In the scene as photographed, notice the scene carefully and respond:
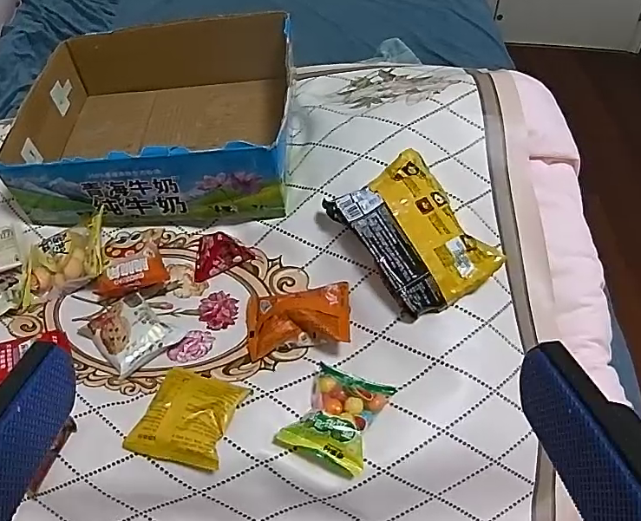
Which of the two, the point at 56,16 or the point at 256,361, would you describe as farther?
the point at 56,16

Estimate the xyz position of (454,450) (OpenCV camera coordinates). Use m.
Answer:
(0.130, 0.186, 0.489)

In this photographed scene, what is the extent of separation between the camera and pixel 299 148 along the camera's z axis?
25.56 inches

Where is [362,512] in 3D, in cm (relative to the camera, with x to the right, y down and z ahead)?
(3.9, 23.0, 45.0)

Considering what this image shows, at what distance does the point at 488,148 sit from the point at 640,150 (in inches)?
54.89

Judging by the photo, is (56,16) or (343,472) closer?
(343,472)

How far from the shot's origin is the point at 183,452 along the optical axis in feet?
1.467

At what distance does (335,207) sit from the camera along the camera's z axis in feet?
1.959

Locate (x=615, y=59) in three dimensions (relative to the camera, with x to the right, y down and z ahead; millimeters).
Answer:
(1272, -812, 1928)

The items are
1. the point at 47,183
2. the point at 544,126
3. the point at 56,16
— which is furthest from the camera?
the point at 56,16

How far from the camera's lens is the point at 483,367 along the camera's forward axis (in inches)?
21.39

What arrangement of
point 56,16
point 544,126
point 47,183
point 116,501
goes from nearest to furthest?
point 116,501 → point 47,183 → point 544,126 → point 56,16

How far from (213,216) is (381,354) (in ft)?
0.779

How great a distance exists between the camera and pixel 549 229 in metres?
0.618

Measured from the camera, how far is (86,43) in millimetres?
638

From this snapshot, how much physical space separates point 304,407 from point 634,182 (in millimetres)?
1574

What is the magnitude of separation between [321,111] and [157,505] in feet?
1.650

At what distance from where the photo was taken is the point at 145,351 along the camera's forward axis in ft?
1.664

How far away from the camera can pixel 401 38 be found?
1.373 m

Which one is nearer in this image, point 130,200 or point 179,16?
point 130,200

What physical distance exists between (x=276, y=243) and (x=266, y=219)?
0.102 ft

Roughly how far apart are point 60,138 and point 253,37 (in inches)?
11.79

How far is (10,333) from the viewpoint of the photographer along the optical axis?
50.7cm
